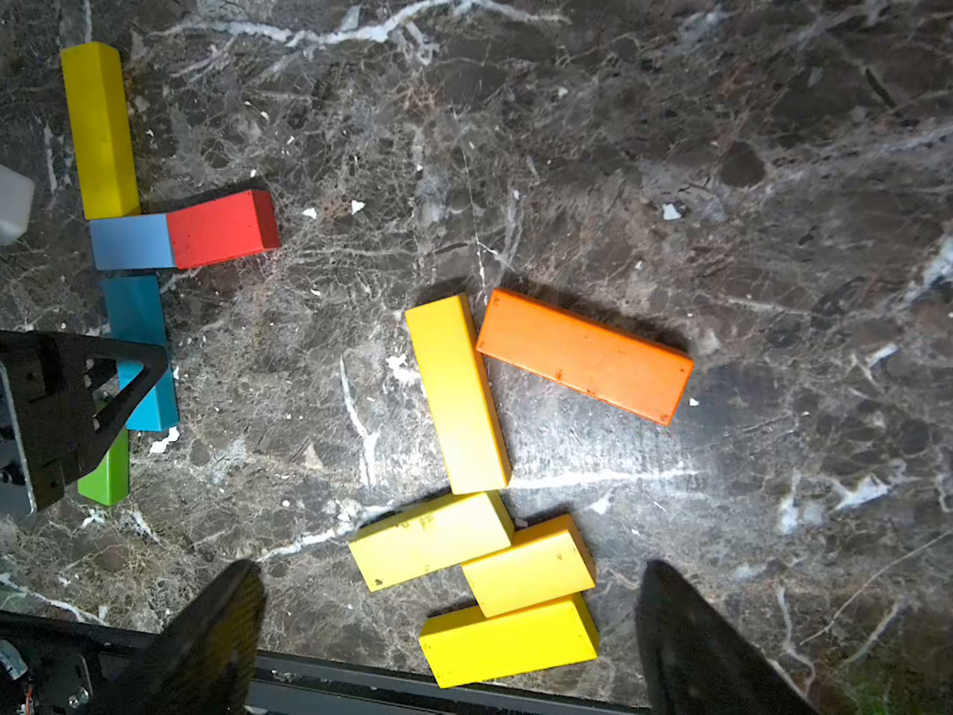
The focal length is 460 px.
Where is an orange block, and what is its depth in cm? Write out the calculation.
Position in the image: (585, 354)
Edge pixels: (484, 315), (682, 393)
Apparent size = √((682 - 484)² + (393 - 315)²) = 213 px
Physical size ≈ 8.8 cm
Distance = focal length × physical size / apparent size = 460 × 8.8 / 213 = 19.0 cm
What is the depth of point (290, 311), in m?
0.258
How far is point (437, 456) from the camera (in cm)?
24.5
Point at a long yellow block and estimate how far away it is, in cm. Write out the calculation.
Position in the image: (456, 390)
Edge pixels: (434, 301), (484, 491)
Apparent size = √((484 - 434)² + (491 - 301)²) = 196 px
Physical size ≈ 8.9 cm
Distance = focal length × physical size / apparent size = 460 × 8.9 / 196 = 20.9 cm
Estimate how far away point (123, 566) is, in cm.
33.1
